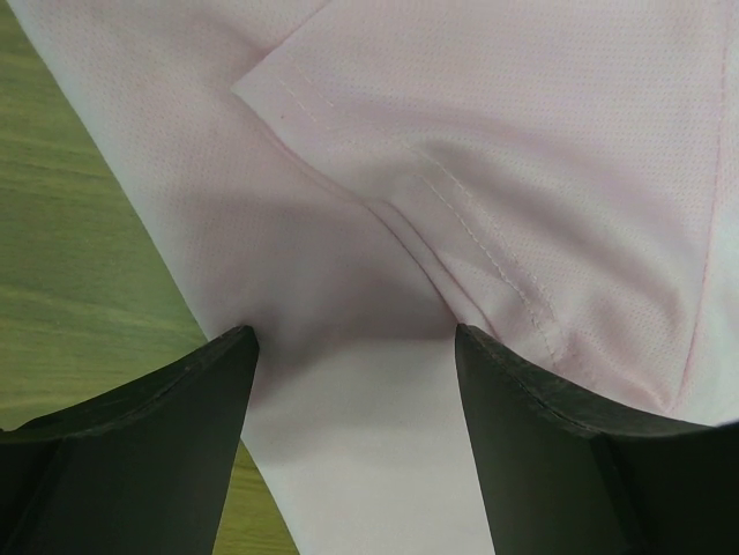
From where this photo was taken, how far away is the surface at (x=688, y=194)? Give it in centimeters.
around 14.3 cm

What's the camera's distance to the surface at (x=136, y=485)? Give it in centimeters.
around 7.6 cm

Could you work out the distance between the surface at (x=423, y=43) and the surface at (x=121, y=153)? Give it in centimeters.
around 9.0 cm

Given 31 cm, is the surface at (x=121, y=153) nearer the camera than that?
yes

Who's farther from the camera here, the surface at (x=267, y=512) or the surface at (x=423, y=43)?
the surface at (x=267, y=512)

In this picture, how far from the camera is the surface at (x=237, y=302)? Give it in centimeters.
around 14.5 cm

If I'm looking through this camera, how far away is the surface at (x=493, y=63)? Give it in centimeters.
around 12.6 cm

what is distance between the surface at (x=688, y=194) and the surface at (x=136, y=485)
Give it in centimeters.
around 16.8 cm

